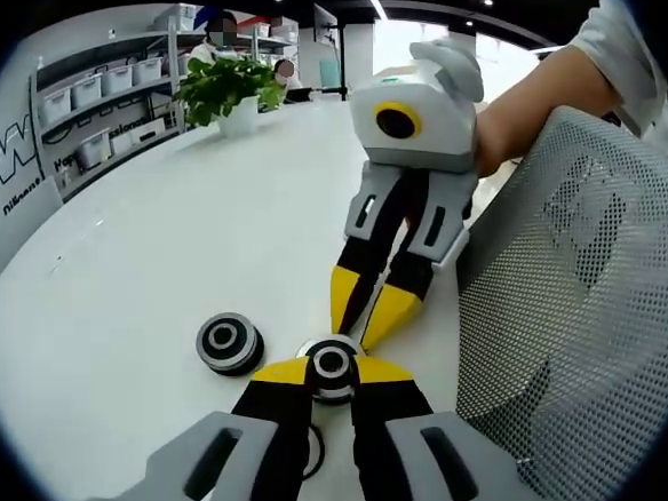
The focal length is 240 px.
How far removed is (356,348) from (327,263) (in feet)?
0.308

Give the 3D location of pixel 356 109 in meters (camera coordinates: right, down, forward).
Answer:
(0.012, -0.081, 0.122)

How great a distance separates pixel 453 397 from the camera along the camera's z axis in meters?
0.116

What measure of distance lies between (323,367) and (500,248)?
0.604ft

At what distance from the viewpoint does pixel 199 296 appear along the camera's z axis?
0.182 meters

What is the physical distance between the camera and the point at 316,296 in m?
0.183

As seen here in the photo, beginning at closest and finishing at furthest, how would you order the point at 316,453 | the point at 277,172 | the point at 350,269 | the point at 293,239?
1. the point at 316,453
2. the point at 350,269
3. the point at 293,239
4. the point at 277,172

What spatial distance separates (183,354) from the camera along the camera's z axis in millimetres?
139

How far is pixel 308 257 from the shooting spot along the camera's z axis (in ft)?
0.717

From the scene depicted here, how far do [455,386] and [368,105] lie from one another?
0.573ft

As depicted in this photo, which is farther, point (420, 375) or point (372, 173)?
point (372, 173)

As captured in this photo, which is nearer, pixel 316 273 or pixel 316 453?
pixel 316 453

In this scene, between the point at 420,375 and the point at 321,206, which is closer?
the point at 420,375

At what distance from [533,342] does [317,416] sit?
0.497 feet

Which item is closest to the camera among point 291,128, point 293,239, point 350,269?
point 350,269

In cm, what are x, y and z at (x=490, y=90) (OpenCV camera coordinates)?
(322.2, -332.9, 343.0)

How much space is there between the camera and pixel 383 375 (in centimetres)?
8.6

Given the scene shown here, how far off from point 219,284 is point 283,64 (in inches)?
81.25

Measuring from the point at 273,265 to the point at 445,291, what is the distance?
5.87 inches

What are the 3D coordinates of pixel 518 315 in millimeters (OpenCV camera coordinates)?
(141, 50, 141)

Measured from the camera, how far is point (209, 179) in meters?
0.391

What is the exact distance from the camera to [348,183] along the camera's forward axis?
1.117 ft

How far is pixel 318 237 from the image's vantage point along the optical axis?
0.795ft
